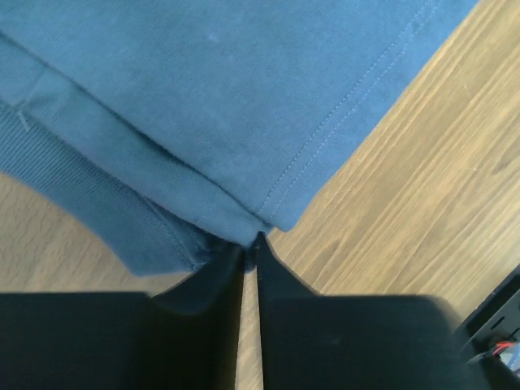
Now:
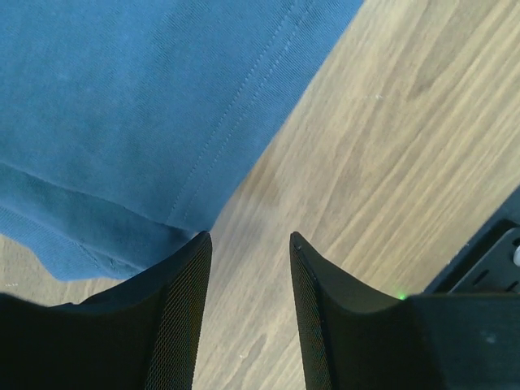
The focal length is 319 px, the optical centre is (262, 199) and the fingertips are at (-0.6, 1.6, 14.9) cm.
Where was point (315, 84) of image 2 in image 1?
[442, 153]
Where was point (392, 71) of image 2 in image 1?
[488, 151]
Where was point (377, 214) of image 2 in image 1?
[444, 262]
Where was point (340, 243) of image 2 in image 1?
[413, 284]
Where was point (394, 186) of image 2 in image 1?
[462, 239]
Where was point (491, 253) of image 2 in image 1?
[509, 302]
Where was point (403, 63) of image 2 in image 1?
[496, 147]
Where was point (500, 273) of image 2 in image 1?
[511, 320]
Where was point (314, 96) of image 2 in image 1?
[438, 163]
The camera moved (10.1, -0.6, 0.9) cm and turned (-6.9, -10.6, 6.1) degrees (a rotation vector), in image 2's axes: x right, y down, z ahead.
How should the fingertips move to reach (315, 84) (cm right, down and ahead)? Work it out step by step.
In image 1: (442, 153)
Lens distortion: small
With the camera's turn undone = (442, 153) rotated by (6.9, 10.6, -6.1) degrees = (528, 78)
Shift in x = 528 − 315 = 213 px
Pixels from centre = 528 − 262 = 266 px
Depth = (focal length × move right − pixels from centre × move ahead) / shift = (319 × 10.1 − 266 × 0.9) / 213 = (3221.9 − 239.4) / 213 = 2982.5 / 213 = 14.0 cm
Right of the camera = (x − centre x) × depth / focal length = (315 − 262) × 14.0 / 319 = 2.3 cm
Down from the camera = (y − centre y) × depth / focal length = (84 − 199) × 14.0 / 319 = -5.0 cm
Offset = (right, down, depth) − fingertips = (2.3, -5.0, 14.0) − (-0.6, 1.6, 14.9) = (2.9, -6.6, -0.9) cm
If I closed now, would that point be between the fingertips? no
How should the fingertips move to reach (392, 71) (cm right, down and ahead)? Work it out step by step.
In image 1: (488, 151)
Lens distortion: small
With the camera's turn undone = (488, 151) rotated by (6.9, 10.6, -6.1) degrees = (591, 66)
Shift in x = 591 − 392 = 199 px
Pixels from centre = 591 − 262 = 329 px
Depth = (focal length × move right − pixels from centre × move ahead) / shift = (319 × 10.1 − 329 × 0.9) / 199 = (3221.9 − 296.1) / 199 = 2925.8 / 199 = 14.7 cm
Right of the camera = (x − centre x) × depth / focal length = (392 − 262) × 14.7 / 319 = 6.0 cm
Down from the camera = (y − centre y) × depth / focal length = (71 − 199) × 14.7 / 319 = -5.9 cm
Offset = (right, down, depth) − fingertips = (6.0, -5.9, 14.7) − (-0.6, 1.6, 14.9) = (6.6, -7.5, -0.2) cm
If I closed now, would that point be between the fingertips? no
